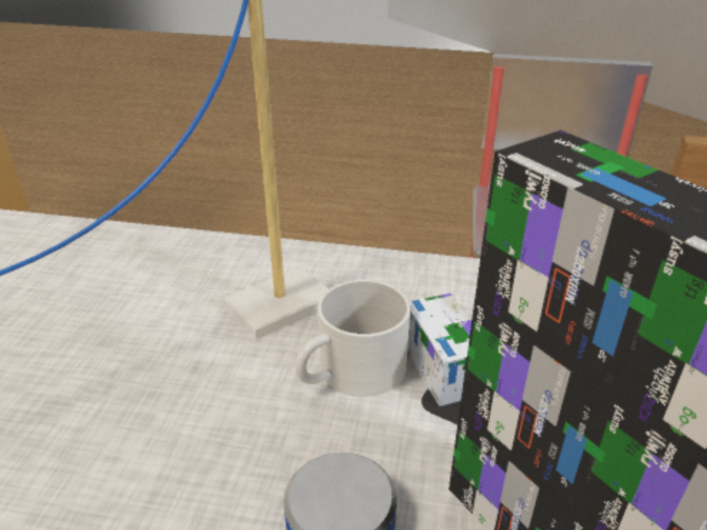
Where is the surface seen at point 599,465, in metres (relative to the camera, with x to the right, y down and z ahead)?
(0.140, 0.114, 0.354)

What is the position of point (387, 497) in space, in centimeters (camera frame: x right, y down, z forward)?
(2.6, 17.3, 46.5)

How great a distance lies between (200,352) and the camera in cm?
65.2

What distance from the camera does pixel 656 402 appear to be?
0.306 m

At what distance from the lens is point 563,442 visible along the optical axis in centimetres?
37.4

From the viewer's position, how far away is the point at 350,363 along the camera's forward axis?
577 millimetres

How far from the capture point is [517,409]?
1.314 ft

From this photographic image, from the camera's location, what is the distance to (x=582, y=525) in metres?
0.384

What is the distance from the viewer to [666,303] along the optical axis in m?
0.284

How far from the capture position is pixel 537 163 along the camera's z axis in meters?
0.331

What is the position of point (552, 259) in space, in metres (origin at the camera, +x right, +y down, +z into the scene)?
(0.106, -0.003, 0.335)

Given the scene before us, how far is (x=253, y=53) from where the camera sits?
55.6 centimetres
